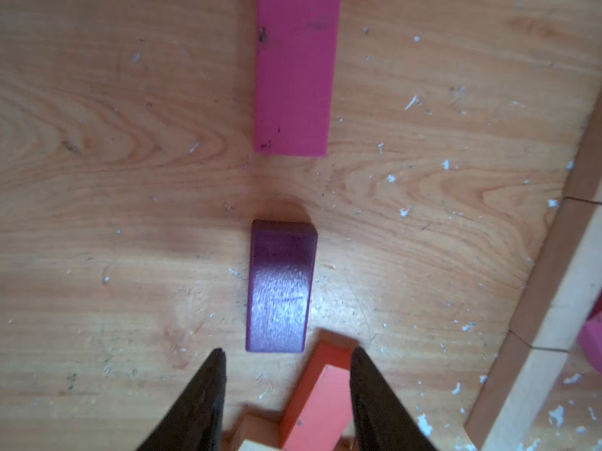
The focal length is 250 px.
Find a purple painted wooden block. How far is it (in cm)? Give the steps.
Location: (281, 241)
Edge pixels: (249, 285), (310, 288)
Size in pixels = √((310 − 249)² + (288 − 285)²) = 61 px
Real size ≈ 2.8 cm
Distance from the camera = focal length × real size / size in pixels = 250 × 2.8 / 61 = 11.5 cm
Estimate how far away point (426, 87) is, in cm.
11.1
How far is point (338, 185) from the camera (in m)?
0.119
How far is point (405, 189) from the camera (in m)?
0.122
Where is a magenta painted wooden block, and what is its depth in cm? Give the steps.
Location: (297, 24)
Edge pixels: (256, 76), (333, 78)
Size in pixels = √((333 − 256)² + (78 − 76)²) = 77 px
Real size ≈ 2.8 cm
Distance from the camera = focal length × real size / size in pixels = 250 × 2.8 / 77 = 9.1 cm
